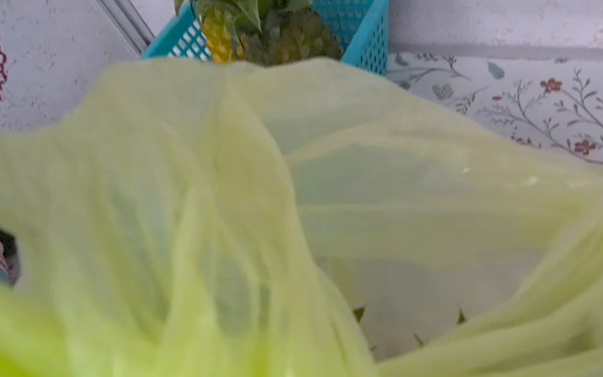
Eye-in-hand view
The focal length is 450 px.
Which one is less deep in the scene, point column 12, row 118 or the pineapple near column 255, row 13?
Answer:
pineapple near column 255, row 13
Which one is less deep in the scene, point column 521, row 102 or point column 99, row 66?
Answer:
point column 521, row 102
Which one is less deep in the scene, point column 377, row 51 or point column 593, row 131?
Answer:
point column 593, row 131
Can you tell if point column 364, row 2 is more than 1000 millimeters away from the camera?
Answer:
no
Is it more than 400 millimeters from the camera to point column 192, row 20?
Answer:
yes
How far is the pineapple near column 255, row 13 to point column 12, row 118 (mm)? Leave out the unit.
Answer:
496
